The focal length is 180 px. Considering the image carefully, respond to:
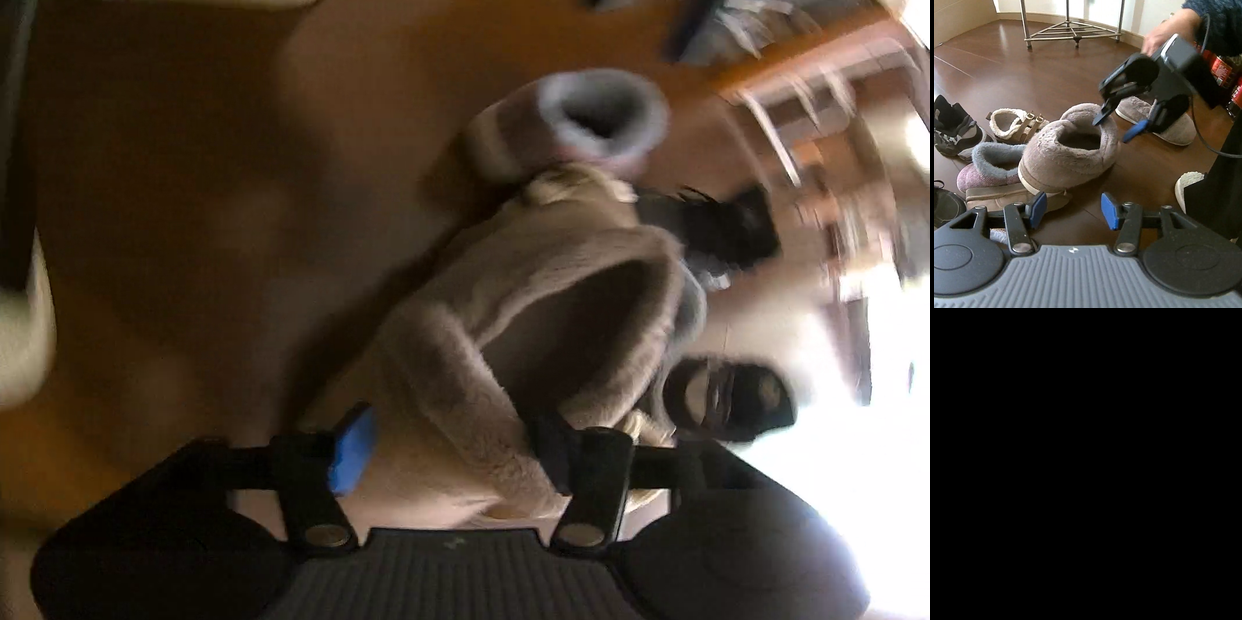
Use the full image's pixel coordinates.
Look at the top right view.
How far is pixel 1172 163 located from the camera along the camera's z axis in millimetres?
470

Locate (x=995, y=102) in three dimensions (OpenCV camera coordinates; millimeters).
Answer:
(-327, -187, 549)

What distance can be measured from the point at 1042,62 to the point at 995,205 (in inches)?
25.05

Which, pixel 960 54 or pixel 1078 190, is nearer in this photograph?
pixel 1078 190

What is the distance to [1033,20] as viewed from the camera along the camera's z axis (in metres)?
1.018

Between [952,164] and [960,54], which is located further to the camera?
[960,54]

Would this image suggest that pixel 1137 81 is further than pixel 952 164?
No

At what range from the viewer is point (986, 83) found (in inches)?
23.78

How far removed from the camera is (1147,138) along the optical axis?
507mm

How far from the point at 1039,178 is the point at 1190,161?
0.450 m

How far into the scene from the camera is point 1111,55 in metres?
0.749

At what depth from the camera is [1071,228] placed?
368 millimetres

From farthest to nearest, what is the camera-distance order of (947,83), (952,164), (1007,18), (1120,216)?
(1007,18), (947,83), (952,164), (1120,216)

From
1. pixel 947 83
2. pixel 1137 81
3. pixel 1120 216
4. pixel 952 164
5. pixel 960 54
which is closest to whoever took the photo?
pixel 1120 216

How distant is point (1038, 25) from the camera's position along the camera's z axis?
0.956 meters

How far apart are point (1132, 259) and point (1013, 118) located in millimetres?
458

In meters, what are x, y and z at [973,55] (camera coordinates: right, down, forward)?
(-0.653, -0.583, 0.755)

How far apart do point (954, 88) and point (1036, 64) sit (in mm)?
400

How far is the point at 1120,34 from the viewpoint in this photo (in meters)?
0.781

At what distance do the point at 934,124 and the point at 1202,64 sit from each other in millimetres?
521

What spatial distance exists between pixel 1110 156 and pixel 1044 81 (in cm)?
48.7

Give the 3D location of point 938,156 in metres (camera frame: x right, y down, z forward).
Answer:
(-0.485, 0.008, 0.423)

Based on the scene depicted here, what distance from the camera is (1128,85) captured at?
0.208 m
